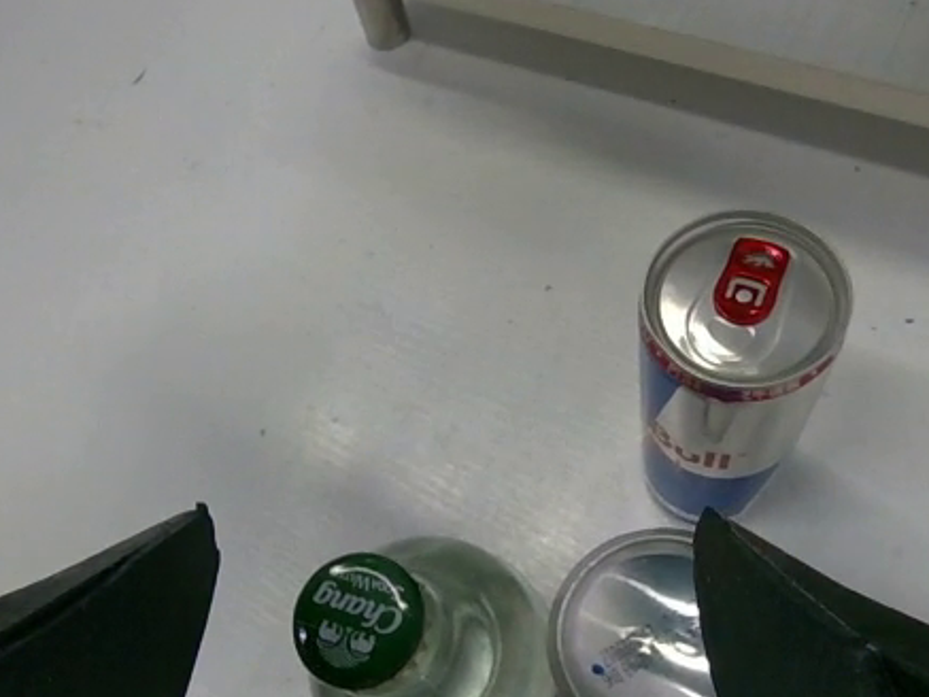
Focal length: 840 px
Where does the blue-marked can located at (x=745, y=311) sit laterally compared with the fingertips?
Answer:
right by 7.1 centimeters
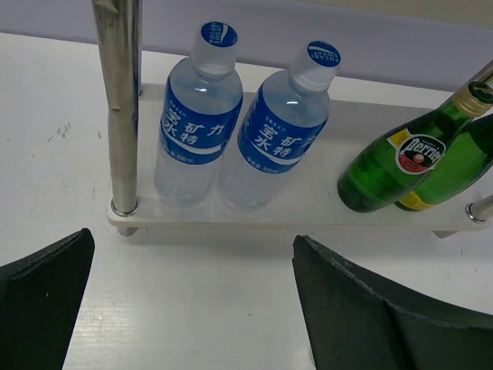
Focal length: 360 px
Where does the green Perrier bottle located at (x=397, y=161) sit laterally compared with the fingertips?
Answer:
right by 19.5 centimeters
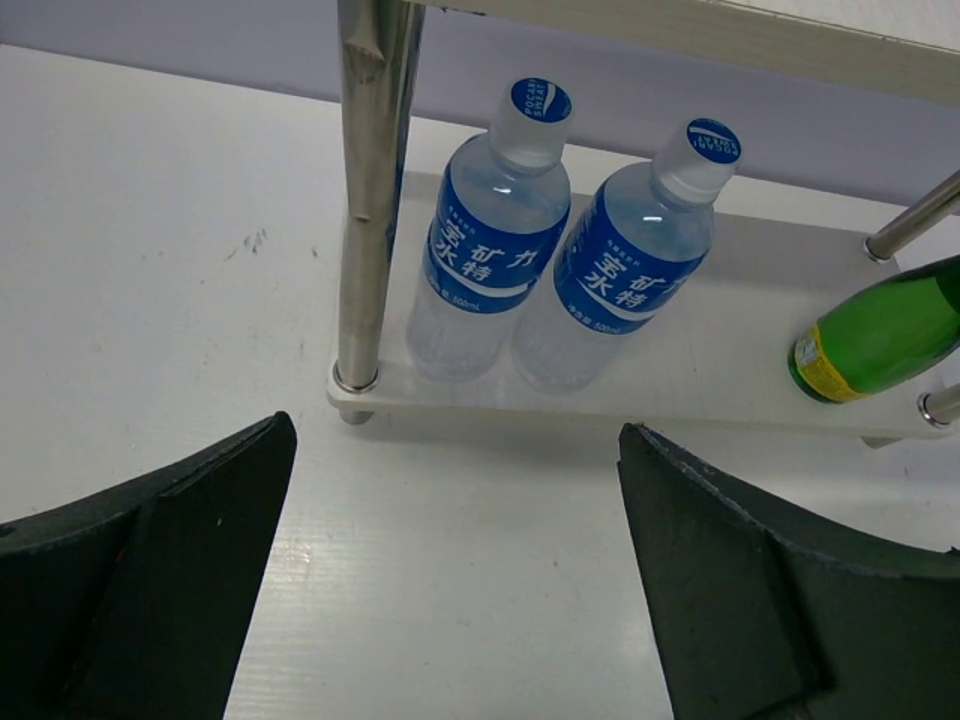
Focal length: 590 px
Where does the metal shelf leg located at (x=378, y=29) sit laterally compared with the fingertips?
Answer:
left by 2.2 centimeters
